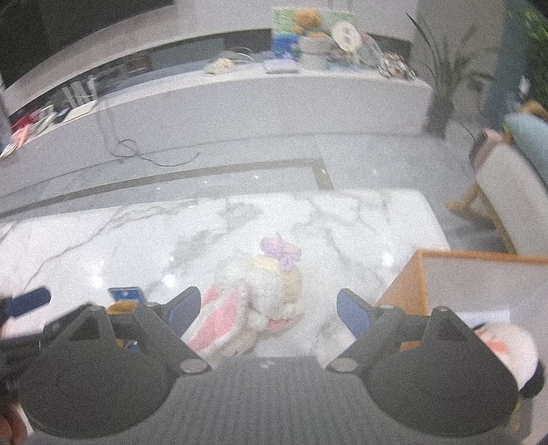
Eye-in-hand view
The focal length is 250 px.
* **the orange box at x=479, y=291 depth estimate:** 17.1 centimeters
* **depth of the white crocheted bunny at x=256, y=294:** 17.1 centimeters
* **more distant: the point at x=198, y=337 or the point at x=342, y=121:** The point at x=342, y=121
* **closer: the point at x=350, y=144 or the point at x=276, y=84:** The point at x=276, y=84
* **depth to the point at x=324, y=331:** 22.3 centimeters
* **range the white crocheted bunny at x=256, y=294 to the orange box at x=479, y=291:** 20.1 centimeters
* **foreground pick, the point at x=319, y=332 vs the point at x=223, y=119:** The point at x=319, y=332
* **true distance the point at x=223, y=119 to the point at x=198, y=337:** 106.5 centimeters
